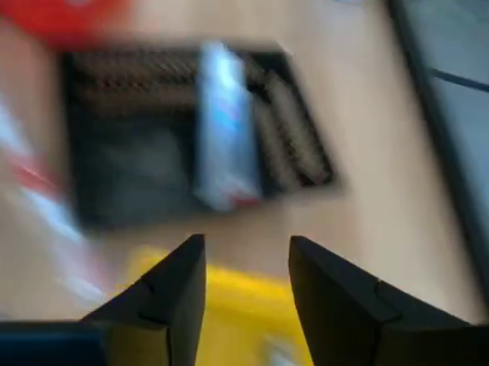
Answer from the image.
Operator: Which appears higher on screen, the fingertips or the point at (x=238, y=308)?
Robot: the fingertips
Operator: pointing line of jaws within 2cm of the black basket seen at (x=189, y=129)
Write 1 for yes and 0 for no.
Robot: 0
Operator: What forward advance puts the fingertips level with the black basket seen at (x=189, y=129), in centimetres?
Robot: 16.0
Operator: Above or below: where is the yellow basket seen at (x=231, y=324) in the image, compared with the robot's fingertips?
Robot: below
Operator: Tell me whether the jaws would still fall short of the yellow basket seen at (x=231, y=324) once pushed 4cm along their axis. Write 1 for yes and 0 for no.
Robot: 1
